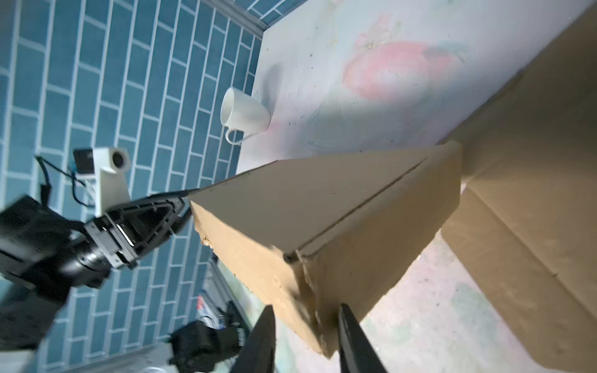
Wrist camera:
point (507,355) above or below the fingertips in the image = Below.
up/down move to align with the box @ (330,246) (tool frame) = Up by 3 centimeters.
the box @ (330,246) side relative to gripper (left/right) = Right.
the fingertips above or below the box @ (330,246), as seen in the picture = Below.
